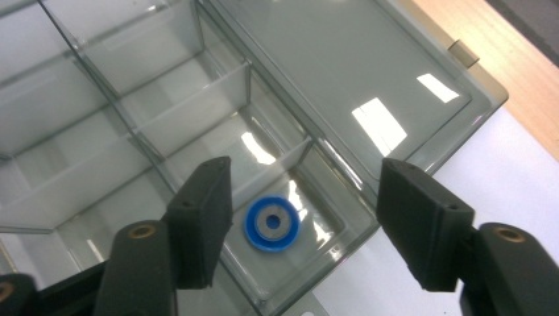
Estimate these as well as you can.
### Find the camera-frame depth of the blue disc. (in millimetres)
151

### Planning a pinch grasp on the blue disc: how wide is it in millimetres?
28

